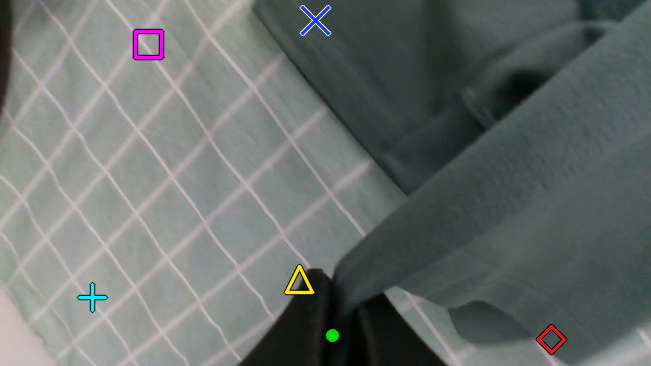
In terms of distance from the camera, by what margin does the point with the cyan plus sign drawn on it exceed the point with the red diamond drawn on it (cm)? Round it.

Approximately 14 cm.

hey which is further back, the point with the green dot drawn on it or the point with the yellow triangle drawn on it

The point with the yellow triangle drawn on it.

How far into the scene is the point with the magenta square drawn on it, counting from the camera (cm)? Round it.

Approximately 32 cm.

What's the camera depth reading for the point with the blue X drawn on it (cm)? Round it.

Approximately 27 cm.

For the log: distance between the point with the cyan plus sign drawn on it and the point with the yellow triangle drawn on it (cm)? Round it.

Approximately 20 cm.

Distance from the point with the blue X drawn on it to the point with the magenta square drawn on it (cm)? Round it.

Approximately 13 cm.

